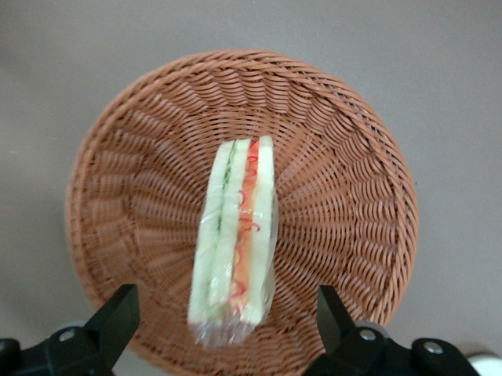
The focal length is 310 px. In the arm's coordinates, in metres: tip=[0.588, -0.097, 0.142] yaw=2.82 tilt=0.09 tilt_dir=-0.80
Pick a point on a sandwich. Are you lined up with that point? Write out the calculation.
Sandwich: at (235, 243)
Spot straight below the gripper: (237, 269)
Offset right in the image ≈ -0.002 m
Offset up in the image ≈ 0.014 m
Image right, in the arm's axes = (cos(yaw), sin(yaw)) = (cos(2.82), sin(2.82)) = (-0.949, 0.316)
Image up, in the arm's axes = (-sin(yaw), cos(yaw)) = (-0.316, -0.949)
Move = offset right × image right + offset up × image up = -0.002 × (-0.949, 0.316) + 0.014 × (-0.316, -0.949) = (-0.003, -0.014) m
Target = tip + move = (0.588, -0.097) + (-0.003, -0.014) = (0.585, -0.111) m
Distance to move = √((-0.003)² + (-0.014)²) = 0.014 m
Lined up (within 0.02 m)? 0.014 < 0.02, so yes
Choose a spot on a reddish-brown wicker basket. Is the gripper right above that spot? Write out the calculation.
Reddish-brown wicker basket: at (353, 197)
Spot straight below the gripper: (237, 269)
Offset right in the image ≈ 0.093 m
Offset up in the image ≈ 0.033 m
Image right, in the arm's axes = (cos(yaw), sin(yaw)) = (cos(2.82), sin(2.82)) = (-0.949, 0.316)
Image up, in the arm's axes = (-sin(yaw), cos(yaw)) = (-0.316, -0.949)
Move = offset right × image right + offset up × image up = 0.093 × (-0.949, 0.316) + 0.033 × (-0.316, -0.949) = (-0.099, -0.002) m
Target = tip + move = (0.588, -0.097) + (-0.099, -0.002) = (0.489, -0.099) m
Distance to move = √((-0.099)² + (-0.002)²) = 0.099 m
Lined up (within 0.02 m)? 0.099 ≥ 0.02, so no
